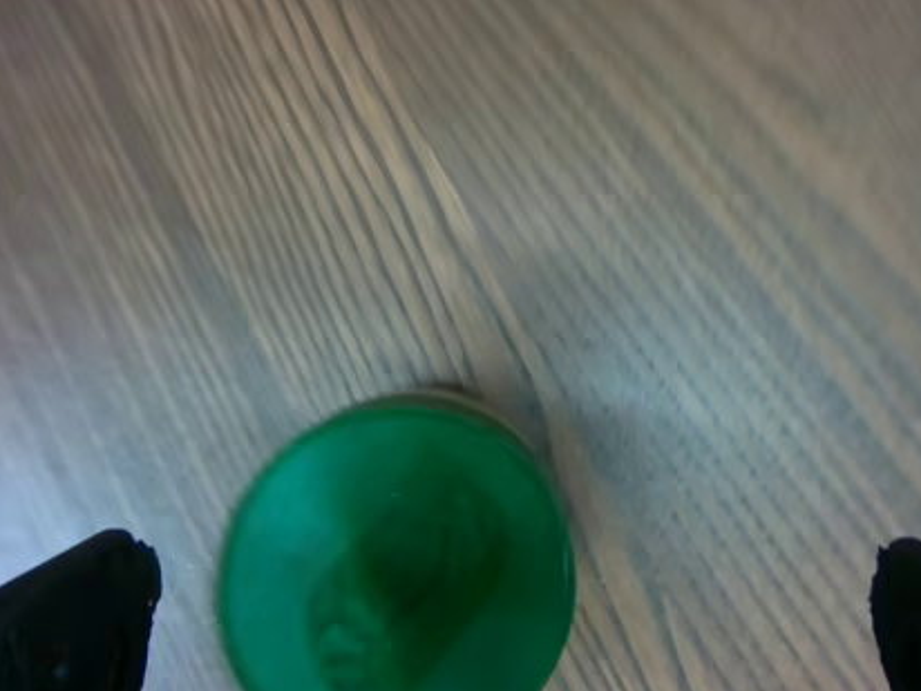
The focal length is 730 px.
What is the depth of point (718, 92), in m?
0.231
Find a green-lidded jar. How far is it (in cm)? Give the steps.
Location: (396, 578)
Edge pixels: (224, 551), (571, 551)
Size in pixels = 571 - 224 = 347 px
Physical size ≈ 6.2 cm
Depth = focal length × physical size / size in pixels = 730 × 6.2 / 347 = 13.0 cm
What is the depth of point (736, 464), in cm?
22.0
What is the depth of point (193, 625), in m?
0.207
